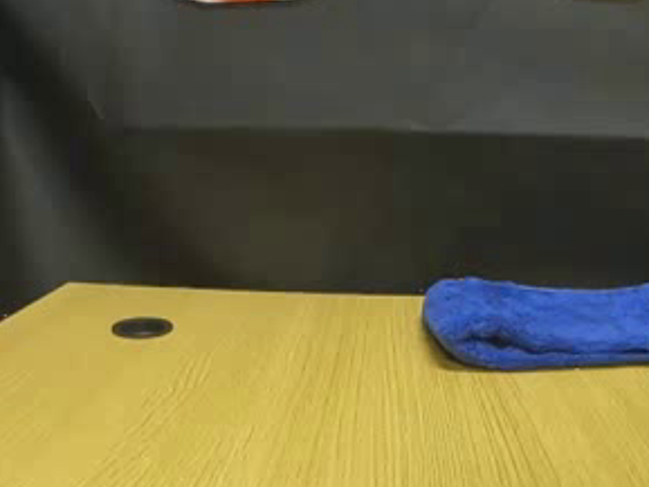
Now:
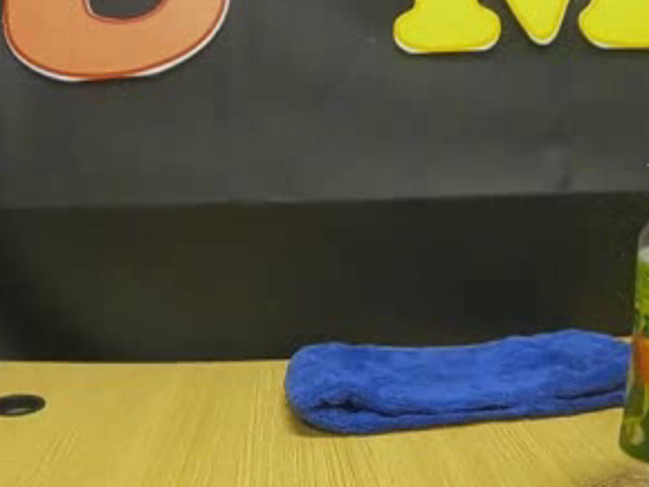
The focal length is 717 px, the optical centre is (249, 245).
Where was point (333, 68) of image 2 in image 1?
[477, 1]
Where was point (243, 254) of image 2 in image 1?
[382, 186]
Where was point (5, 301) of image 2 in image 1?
[134, 220]
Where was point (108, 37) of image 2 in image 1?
out of view
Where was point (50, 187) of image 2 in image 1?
[184, 111]
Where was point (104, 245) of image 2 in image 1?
[238, 172]
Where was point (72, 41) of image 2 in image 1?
out of view
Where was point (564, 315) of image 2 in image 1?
out of view
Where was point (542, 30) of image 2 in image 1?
out of view
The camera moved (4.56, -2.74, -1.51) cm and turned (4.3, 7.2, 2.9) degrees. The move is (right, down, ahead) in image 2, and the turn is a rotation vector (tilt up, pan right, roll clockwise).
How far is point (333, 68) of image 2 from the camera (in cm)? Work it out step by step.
Same point in image 1: (477, 1)
Lens distortion: too large to triangulate
Depth by eye: about 69.0 cm
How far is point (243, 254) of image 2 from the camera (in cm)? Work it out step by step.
Same point in image 1: (382, 186)
Lens distortion: too large to triangulate
Depth by eye: about 71.5 cm
